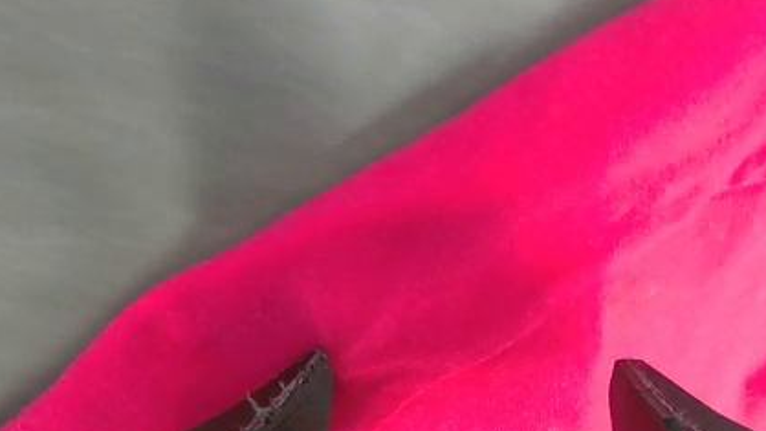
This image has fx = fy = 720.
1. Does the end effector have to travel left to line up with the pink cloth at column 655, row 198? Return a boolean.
false
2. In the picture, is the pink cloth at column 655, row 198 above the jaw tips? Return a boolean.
True.
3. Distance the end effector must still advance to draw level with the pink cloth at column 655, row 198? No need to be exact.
About 0.03 m.
